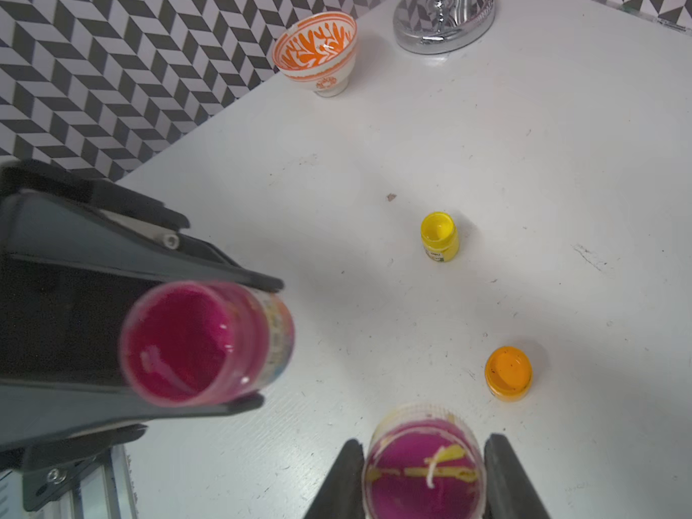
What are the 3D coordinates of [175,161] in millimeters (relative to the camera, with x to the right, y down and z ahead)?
(-231, -128, 525)

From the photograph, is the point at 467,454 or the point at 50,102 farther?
the point at 50,102

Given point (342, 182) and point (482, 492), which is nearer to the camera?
point (482, 492)

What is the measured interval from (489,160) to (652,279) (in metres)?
0.185

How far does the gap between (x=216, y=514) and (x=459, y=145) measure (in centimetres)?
39.4

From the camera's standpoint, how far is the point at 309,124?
0.474 m

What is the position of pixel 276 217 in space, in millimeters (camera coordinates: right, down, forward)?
(-75, -45, 409)

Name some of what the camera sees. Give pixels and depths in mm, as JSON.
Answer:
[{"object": "paint-smeared lid", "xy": [421, 488], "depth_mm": 87}, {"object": "white table", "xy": [631, 261], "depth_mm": 252}, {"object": "orange-patterned bowl", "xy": [315, 46], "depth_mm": 484}, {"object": "open orange paint jar", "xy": [507, 372], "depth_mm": 226}, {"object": "open yellow paint jar", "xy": [439, 235], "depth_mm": 300}]

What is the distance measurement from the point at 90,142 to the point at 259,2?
0.302 m

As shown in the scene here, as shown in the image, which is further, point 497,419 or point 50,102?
point 50,102

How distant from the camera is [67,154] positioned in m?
0.548

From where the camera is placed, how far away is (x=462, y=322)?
0.909 feet

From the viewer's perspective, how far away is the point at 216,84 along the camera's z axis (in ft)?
1.851

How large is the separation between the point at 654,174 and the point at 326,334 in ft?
1.129

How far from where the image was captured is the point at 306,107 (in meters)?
0.495

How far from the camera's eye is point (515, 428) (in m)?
0.228

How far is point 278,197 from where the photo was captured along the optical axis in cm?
42.5

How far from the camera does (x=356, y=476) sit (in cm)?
7.9
